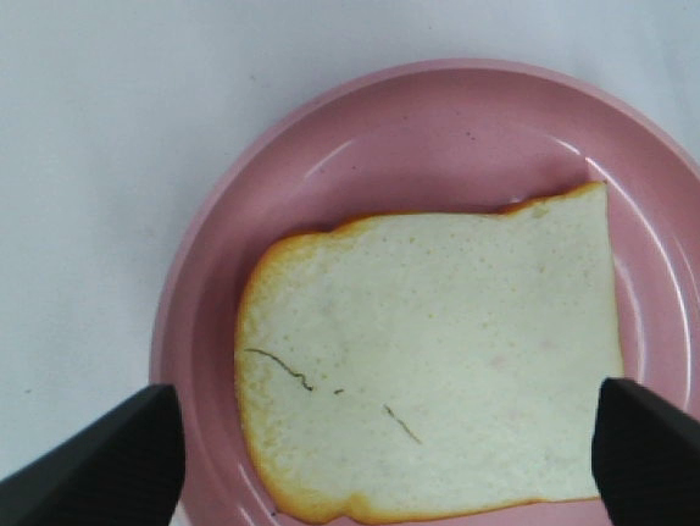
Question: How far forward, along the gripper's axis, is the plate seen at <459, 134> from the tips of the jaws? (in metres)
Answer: 0.113

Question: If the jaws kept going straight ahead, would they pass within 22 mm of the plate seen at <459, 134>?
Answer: no

